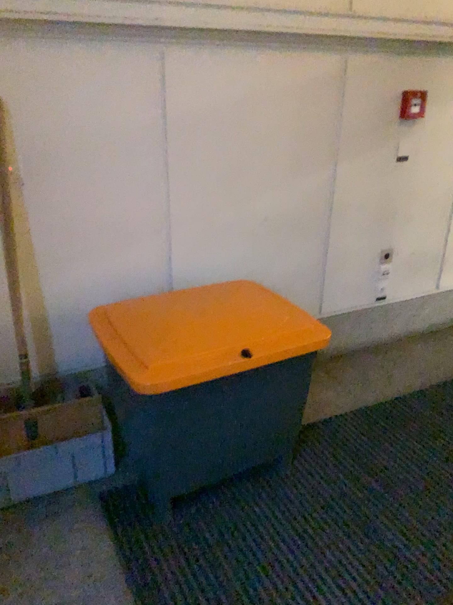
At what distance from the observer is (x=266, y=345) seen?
176cm

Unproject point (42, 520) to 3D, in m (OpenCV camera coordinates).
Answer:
(-0.69, 0.84, 1.89)

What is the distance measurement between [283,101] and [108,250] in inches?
41.1

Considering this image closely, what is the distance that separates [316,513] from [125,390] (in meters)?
0.90

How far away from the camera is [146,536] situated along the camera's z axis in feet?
6.00

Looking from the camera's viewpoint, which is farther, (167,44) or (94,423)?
(94,423)

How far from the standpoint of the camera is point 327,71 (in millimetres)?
2342

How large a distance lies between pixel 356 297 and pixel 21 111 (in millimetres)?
2023

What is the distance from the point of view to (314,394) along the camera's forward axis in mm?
2676

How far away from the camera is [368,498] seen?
6.64ft

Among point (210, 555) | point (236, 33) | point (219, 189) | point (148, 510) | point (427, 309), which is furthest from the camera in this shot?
point (427, 309)

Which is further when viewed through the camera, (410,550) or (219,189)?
(219,189)

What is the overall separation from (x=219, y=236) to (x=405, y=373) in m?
1.38

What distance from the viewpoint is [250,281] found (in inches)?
100.0

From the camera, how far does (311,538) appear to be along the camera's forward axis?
6.06 ft

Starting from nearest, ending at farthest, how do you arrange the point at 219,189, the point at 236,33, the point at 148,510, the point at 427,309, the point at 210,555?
the point at 210,555 → the point at 148,510 → the point at 236,33 → the point at 219,189 → the point at 427,309

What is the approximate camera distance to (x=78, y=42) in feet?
6.00

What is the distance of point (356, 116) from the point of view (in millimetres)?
2506

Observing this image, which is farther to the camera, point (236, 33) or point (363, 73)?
point (363, 73)

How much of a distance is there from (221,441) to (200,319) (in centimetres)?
46

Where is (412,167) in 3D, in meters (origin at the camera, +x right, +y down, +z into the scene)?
(1.05, -0.72, 2.81)

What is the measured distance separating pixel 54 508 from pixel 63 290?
87 centimetres

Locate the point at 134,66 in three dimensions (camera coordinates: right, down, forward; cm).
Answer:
(-35, -89, 194)
